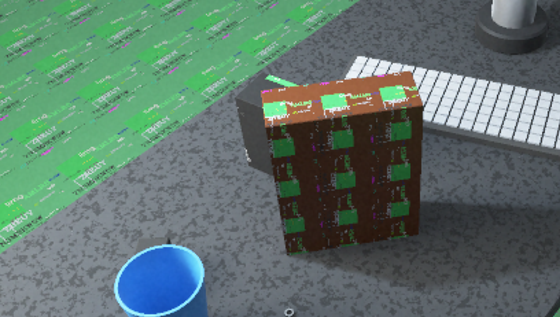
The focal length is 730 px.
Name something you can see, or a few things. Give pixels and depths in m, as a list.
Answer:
- keyboard (518,117): 1.000 m
- cup (162,291): 0.815 m
- box (346,159): 0.786 m

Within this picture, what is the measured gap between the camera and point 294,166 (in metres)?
0.786

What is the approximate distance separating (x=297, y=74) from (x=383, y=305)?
1.458ft

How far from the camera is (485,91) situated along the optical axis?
104.7 centimetres

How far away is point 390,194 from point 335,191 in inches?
2.58

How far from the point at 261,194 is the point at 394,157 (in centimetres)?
23.7

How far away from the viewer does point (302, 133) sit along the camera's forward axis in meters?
0.754

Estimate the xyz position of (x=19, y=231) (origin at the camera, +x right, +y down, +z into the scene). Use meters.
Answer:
(-0.744, 0.211, 2.217)

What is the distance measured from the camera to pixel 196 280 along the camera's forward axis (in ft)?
2.590

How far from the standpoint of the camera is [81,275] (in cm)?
90.7

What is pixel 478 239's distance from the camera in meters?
0.873

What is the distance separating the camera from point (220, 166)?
1.014 metres

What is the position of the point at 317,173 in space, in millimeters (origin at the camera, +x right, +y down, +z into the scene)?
(42, 17, 797)

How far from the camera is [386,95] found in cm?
75.9
